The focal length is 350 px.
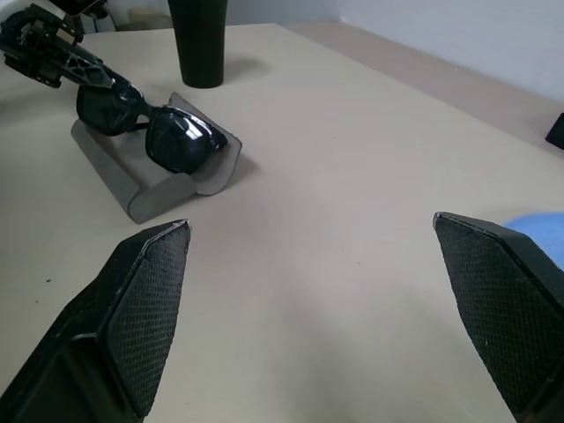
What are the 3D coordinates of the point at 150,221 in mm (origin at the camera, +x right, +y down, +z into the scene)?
(-106, 10, 284)

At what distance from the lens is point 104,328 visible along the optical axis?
0.057 m

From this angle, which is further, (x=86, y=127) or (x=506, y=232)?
(x=86, y=127)

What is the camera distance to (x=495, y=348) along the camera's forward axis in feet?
0.239

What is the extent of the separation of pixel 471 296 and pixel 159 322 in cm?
7.2

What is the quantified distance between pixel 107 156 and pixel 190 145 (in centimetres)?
8.1

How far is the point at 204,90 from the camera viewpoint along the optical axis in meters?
0.505

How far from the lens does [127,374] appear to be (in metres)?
0.062

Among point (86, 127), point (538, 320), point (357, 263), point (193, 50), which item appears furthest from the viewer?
point (193, 50)

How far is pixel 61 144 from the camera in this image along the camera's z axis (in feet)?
1.191

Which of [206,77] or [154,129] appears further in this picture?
[206,77]

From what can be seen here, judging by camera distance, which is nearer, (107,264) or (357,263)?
(107,264)

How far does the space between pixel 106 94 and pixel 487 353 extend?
0.340 metres

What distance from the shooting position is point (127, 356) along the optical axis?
62 mm

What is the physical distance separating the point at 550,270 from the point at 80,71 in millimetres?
354

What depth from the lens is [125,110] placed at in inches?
12.41

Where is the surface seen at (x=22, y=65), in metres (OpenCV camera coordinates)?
(-0.222, -0.123, 0.297)

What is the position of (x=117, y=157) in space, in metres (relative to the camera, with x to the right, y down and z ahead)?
(-0.154, -0.049, 0.329)

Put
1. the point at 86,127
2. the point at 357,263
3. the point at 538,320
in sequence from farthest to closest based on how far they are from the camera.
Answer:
1. the point at 86,127
2. the point at 357,263
3. the point at 538,320

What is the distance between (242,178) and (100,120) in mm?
140

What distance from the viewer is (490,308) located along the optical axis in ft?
0.246

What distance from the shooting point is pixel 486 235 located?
0.078m
